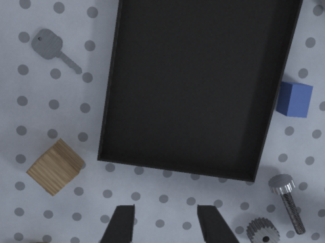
Would the hand remain short of the gear located at (262, 231) following a 300 mm forward move along its axis? True or false?
false
Is the block located at (294, 99) inside 100 mm of the manipulator's finger tips? True or false?
false
Quick one: depth of the bolt located at (284, 189)?
367 mm
I need the approach-axis distance from the fingertips to the cube located at (56, 167).
198 mm
In the image, to point at the gear located at (262, 231), up or down for the end effector?
down
Give me the side offset to the bolt located at (284, 189), measured from the fingertips.
right 147 mm
Figure out whether the cube located at (56, 167) lies left or right of the hand.
left
